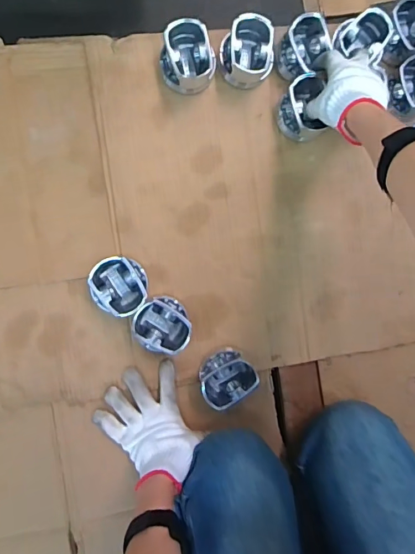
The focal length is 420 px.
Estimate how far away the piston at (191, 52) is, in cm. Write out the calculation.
Edges: (187, 18), (187, 95)
Actual size ≈ 10.4 cm
Size in the image = 95 - 18 = 77 px
Depth = focal length · actual size / size in the image = 420 · 10.4 / 77 = 56.7 cm
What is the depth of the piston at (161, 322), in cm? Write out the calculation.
Edges: (131, 327), (191, 327)
Actual size ≈ 8.2 cm
Size in the image = 191 - 131 = 60 px
Depth = focal length · actual size / size in the image = 420 · 8.2 / 60 = 57.4 cm
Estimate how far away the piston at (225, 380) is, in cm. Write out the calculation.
Edges: (204, 399), (251, 365)
Actual size ≈ 8.2 cm
Size in the image = √((251 - 204)² + (399 - 365)²) = 58 px
Depth = focal length · actual size / size in the image = 420 · 8.2 / 58 = 59.4 cm
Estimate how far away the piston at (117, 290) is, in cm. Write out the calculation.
Edges: (117, 255), (117, 317)
Actual size ≈ 8.3 cm
Size in the image = 317 - 255 = 62 px
Depth = focal length · actual size / size in the image = 420 · 8.3 / 62 = 56.2 cm
